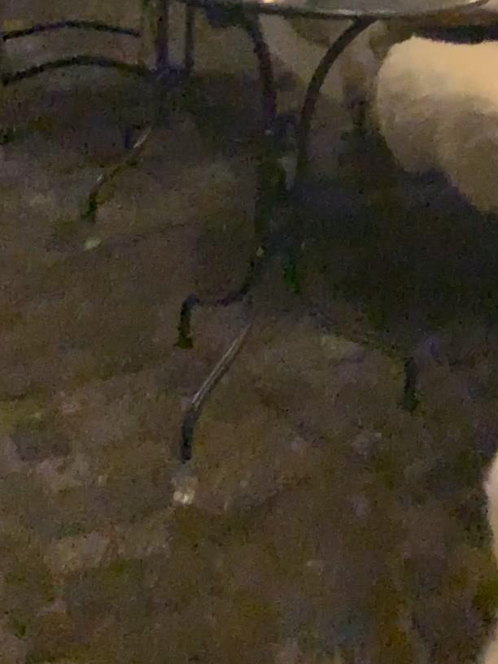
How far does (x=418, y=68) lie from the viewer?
2.30m

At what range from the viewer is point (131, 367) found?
91.8 inches

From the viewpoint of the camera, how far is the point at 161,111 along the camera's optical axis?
136 inches

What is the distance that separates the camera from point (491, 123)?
2079 mm

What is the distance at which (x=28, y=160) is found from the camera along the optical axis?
3.17 meters

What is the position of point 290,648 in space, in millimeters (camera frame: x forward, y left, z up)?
(1742, -56, -425)

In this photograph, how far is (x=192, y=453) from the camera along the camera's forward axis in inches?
83.0

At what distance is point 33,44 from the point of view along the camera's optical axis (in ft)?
12.9

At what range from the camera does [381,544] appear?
192 cm

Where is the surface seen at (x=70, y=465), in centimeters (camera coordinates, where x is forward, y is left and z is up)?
(209, 28, -21)

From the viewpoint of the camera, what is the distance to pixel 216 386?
227 cm
